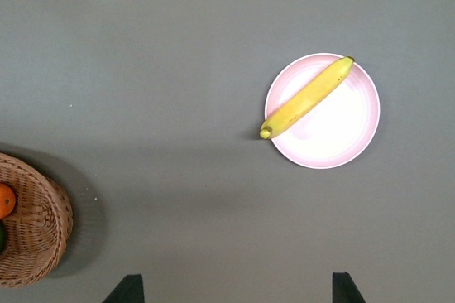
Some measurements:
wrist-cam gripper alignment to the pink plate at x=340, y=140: right 16.0 centimeters, then up 5.0 centimeters
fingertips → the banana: 40.6 centimeters
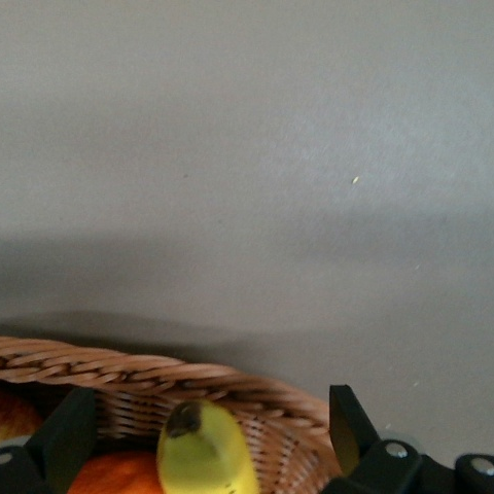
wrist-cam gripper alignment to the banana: left 0.1 centimeters, then down 1.1 centimeters
